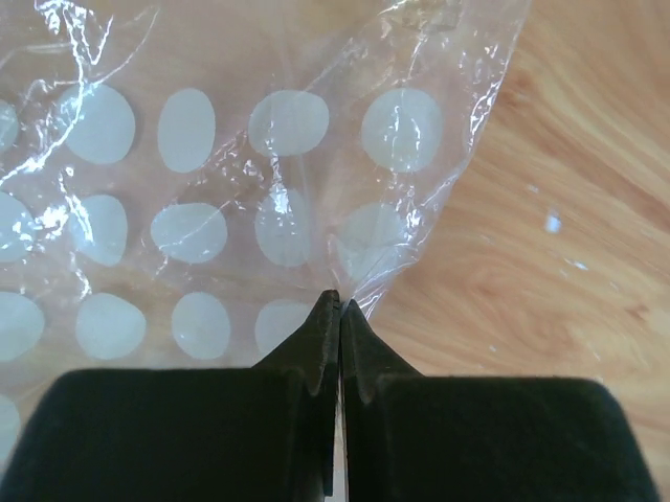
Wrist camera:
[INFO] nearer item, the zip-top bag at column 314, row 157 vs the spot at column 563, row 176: the zip-top bag at column 314, row 157
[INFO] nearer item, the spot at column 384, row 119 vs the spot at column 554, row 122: the spot at column 384, row 119
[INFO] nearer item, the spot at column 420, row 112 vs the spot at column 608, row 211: the spot at column 420, row 112
